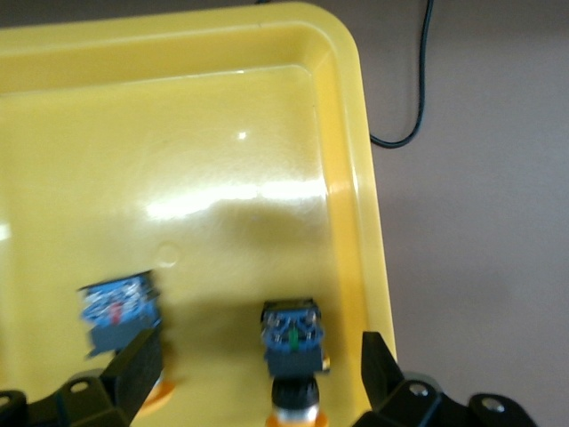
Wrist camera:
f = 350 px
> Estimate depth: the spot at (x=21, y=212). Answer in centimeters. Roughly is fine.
21cm
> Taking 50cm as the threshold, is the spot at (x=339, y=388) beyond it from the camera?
Nope
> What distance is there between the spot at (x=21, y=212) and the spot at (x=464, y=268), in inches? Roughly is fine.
12in
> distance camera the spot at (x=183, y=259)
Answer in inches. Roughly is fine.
9in
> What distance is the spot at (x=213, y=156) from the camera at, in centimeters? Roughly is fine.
22cm
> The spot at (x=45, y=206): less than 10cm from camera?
Nope
